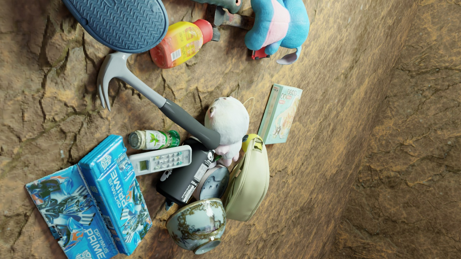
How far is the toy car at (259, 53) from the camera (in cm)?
88.1
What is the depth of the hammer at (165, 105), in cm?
64.1
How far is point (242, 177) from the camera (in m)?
0.873
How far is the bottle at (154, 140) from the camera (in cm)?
67.7
